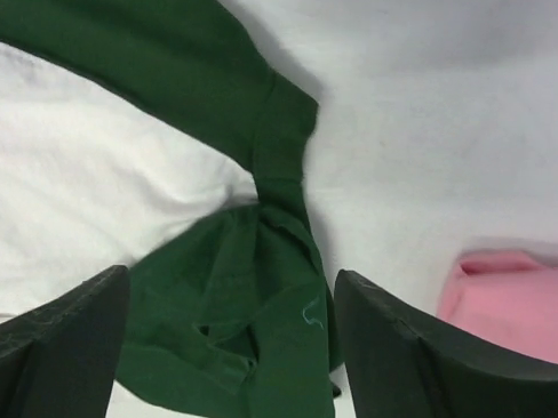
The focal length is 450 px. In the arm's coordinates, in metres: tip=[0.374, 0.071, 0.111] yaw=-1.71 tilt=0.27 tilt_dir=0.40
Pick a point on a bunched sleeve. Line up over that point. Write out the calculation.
Bunched sleeve: pixel (254, 324)
Where the gripper would land: (260, 147)
Error right in the image ≈ 0.001 m
Error up in the image ≈ -0.114 m
Image right, in the arm's axes = (cos(yaw), sin(yaw)) = (cos(-1.71), sin(-1.71)) = (-0.139, -0.990)
Image up, in the arm's axes = (-sin(yaw), cos(yaw)) = (0.990, -0.139)
Move = error right × image right + error up × image up = 0.001 × (-0.139, -0.990) + (-0.114) × (0.990, -0.139) = (-0.113, 0.015) m
New position = tip + move = (0.374, 0.071) + (-0.113, 0.015) = (0.261, 0.086) m
Distance to move = √((-0.113)² + 0.015²) = 0.114 m
Lined up before moving (within 0.02 m)? 0.114 ≥ 0.02, so no
